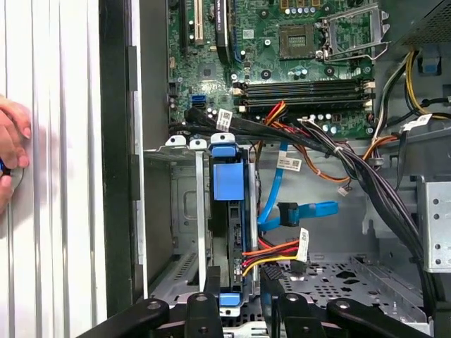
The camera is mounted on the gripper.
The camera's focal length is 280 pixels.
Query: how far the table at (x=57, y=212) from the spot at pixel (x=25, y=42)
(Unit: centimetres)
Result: 24.0cm
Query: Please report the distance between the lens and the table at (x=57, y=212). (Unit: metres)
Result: 0.378m
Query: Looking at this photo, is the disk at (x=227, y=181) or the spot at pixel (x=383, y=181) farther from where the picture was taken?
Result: the spot at pixel (x=383, y=181)
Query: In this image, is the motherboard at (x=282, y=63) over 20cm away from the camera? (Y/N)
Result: Y
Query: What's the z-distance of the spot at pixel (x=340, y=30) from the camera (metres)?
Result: 0.329m
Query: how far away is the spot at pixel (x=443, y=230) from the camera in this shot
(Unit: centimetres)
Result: 18.3cm
